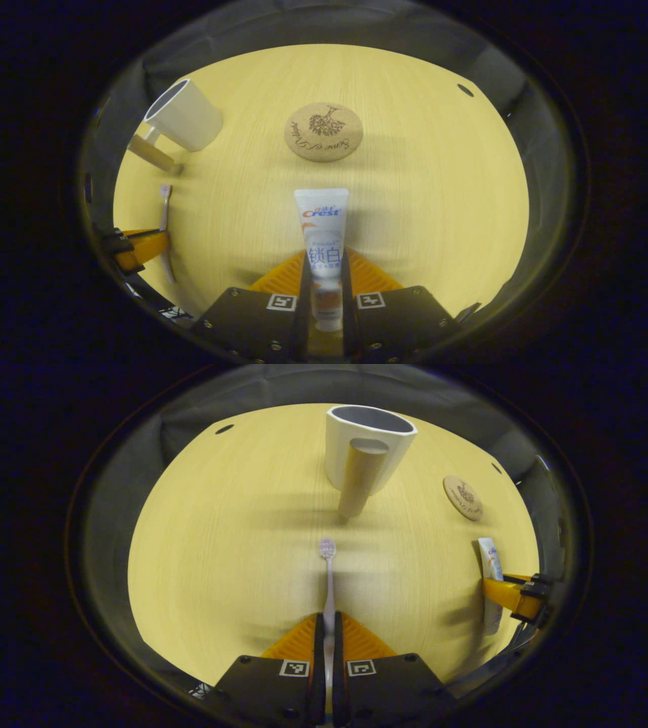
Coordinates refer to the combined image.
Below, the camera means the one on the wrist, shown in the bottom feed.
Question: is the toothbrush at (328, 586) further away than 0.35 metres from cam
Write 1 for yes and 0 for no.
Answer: 0

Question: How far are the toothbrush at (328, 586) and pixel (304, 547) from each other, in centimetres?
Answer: Approximately 4.7 centimetres.

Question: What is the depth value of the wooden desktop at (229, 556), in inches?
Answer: I'd estimate 5.9 inches.

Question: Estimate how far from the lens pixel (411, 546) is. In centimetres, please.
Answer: Roughly 15.5 centimetres.

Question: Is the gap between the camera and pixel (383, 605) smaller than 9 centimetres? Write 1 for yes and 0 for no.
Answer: 0

